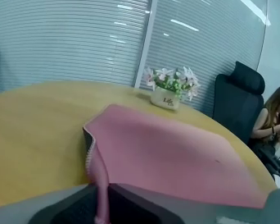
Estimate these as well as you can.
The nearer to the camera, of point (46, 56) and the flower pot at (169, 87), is the flower pot at (169, 87).
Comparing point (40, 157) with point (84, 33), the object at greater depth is point (84, 33).
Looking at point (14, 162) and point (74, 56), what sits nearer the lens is point (14, 162).
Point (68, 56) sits 0.65 m from the camera.
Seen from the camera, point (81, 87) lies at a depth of 0.55 m.
